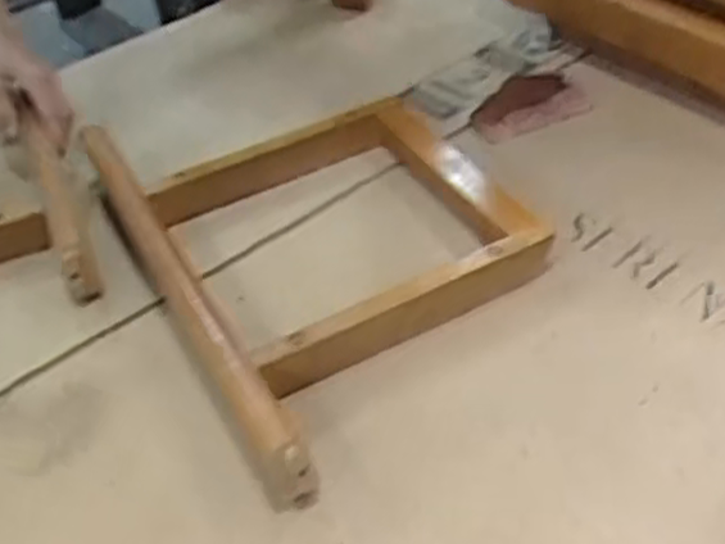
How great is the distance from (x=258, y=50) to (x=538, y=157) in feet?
1.503

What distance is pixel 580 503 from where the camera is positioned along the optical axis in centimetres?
65.6

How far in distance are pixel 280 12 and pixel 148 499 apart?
71.8 centimetres

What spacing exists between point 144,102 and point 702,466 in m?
0.744

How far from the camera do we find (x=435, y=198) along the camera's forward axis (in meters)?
0.956

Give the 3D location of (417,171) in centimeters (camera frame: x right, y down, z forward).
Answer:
(5.8, -10.6, 96.9)

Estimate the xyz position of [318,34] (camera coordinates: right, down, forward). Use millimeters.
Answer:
(-56, -308, 1196)

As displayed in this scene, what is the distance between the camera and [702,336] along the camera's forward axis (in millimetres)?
760

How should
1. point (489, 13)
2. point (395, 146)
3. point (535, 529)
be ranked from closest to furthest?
point (535, 529), point (395, 146), point (489, 13)

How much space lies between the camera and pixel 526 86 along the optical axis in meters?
0.999

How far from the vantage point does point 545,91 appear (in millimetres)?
999

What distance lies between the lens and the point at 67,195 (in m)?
0.988

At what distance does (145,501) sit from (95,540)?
0.163ft

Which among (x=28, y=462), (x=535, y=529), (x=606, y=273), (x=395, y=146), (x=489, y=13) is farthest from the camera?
(x=489, y=13)

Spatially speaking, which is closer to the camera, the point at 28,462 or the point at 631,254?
the point at 28,462

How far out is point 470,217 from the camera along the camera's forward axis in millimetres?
904

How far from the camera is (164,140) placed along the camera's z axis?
1.090 meters

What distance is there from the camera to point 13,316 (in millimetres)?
853

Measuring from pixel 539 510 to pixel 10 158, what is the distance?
715mm

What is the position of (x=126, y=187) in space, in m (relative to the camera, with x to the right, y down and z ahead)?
(-0.235, -0.084, 0.931)

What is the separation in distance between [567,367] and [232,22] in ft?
2.223

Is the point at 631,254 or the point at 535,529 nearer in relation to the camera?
the point at 535,529
